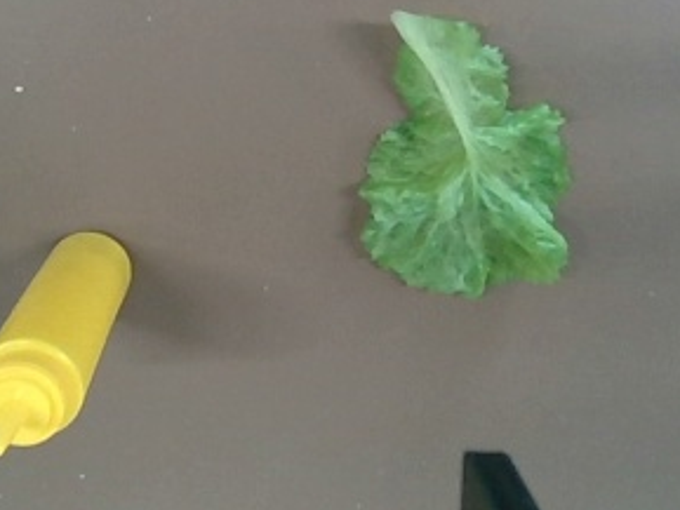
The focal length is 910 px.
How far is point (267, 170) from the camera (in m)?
0.508
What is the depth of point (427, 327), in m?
0.528
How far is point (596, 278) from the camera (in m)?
0.518
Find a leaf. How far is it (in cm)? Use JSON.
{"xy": [469, 177], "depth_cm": 48.3}
